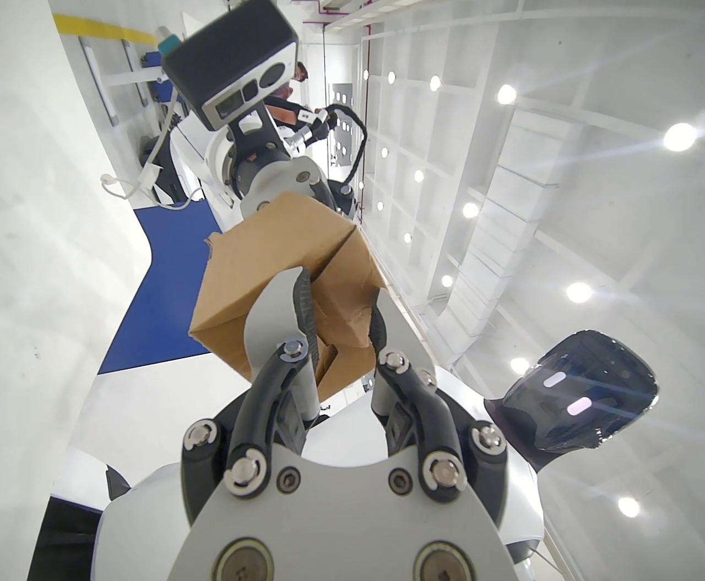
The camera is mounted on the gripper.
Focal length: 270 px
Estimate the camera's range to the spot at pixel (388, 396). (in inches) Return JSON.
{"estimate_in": 3.4}
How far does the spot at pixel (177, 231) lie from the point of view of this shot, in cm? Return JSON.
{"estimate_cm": 96.0}
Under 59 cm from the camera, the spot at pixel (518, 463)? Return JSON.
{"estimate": true}
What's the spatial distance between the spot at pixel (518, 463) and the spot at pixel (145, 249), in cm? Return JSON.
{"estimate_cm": 78.7}
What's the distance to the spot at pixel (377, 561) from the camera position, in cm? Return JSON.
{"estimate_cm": 4.7}
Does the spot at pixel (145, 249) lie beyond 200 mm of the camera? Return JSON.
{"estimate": true}
